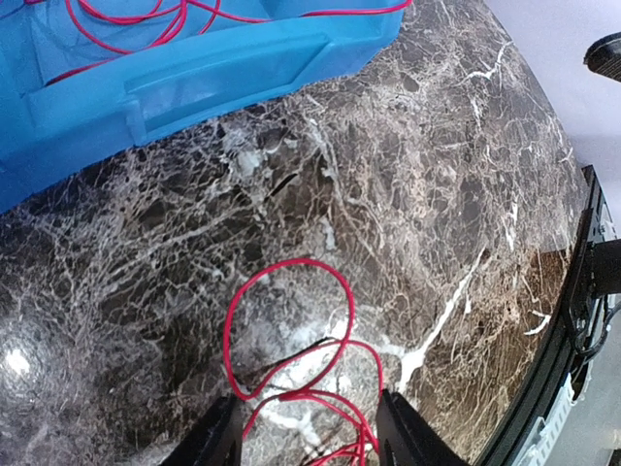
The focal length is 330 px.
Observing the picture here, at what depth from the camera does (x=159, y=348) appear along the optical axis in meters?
0.116

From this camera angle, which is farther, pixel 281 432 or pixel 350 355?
pixel 350 355

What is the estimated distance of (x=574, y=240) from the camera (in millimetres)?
294

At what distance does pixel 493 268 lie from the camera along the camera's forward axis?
20.9cm

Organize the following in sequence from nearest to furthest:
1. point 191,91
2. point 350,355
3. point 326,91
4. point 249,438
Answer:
1. point 191,91
2. point 249,438
3. point 350,355
4. point 326,91

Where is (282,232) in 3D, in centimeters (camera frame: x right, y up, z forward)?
(-0.9, 0.1, 14.7)

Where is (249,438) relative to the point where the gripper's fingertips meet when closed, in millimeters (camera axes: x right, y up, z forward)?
(-25, -33, 31)

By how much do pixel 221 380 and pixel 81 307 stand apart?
0.063m

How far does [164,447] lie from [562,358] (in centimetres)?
34.8

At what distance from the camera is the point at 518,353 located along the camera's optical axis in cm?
21.1

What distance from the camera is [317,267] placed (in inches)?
5.93

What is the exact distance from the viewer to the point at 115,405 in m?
0.104

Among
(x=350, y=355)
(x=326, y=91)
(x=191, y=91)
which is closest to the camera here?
(x=191, y=91)

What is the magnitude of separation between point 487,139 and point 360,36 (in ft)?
0.578

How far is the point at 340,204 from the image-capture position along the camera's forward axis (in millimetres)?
162

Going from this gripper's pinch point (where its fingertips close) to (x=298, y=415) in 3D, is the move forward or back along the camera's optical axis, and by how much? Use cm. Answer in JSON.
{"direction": "forward", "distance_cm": 4.2}

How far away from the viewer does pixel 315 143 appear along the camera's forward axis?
0.532 ft

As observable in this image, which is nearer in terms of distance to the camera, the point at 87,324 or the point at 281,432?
the point at 87,324

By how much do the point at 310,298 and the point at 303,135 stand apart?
0.078 m

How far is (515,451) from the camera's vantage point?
196mm

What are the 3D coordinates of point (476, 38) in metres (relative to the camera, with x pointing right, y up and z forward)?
(0.184, 0.207, 0.276)

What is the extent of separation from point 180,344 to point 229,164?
78mm

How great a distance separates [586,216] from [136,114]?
0.484m

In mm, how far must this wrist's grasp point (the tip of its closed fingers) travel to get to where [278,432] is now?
51

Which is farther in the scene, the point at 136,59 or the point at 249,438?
the point at 249,438

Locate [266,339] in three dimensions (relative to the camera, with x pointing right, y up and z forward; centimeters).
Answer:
(-1.5, -4.4, 13.5)

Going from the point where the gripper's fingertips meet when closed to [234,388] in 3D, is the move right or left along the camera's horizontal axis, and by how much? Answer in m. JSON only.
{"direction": "left", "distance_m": 0.030}
